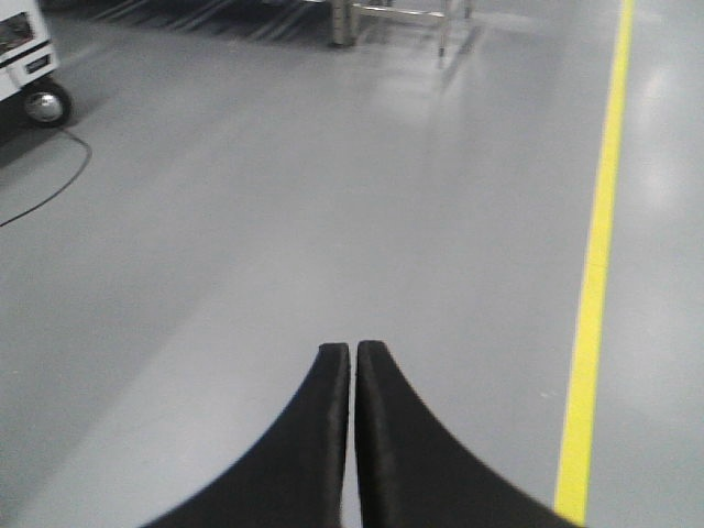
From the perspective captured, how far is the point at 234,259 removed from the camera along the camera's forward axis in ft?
5.310

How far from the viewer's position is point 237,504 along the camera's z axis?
0.065m

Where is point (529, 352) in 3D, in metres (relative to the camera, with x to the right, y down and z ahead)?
(0.434, 0.261, 1.336)

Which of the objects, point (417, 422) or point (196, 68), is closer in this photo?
point (417, 422)

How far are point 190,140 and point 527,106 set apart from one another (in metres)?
1.383

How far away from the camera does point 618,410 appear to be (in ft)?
3.987

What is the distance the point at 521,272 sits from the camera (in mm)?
1545

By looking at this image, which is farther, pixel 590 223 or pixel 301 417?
pixel 590 223

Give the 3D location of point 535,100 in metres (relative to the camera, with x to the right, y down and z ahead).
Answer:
(0.779, -0.619, 2.328)

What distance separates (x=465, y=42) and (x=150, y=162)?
1718 mm

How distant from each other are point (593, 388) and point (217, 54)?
234.5 centimetres

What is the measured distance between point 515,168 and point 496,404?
3.222 ft

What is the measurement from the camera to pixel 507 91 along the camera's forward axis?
7.857 ft

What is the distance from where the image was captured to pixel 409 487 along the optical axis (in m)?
0.067

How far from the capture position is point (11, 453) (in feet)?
3.854

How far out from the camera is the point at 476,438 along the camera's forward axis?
3.840 ft

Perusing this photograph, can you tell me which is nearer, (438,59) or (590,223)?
(590,223)

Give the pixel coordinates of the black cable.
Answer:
(67,185)
